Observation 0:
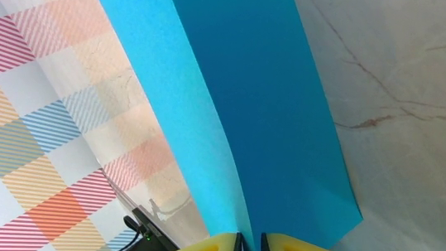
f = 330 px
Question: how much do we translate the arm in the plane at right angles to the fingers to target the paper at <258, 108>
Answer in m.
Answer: Lining up the fingers on the paper at <258, 108> means moving them 0.002 m to the right and 0.040 m up.

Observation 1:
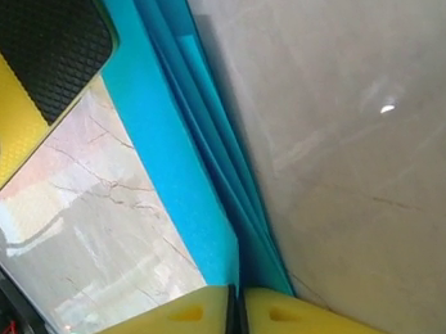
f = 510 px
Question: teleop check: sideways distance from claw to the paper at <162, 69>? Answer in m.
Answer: The left-right offset of the paper at <162, 69> with respect to the end effector is 0.012 m to the left.

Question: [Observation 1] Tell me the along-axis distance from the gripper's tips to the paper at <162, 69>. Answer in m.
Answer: The fingertips would come level with the paper at <162, 69> after a forward move of 0.007 m.

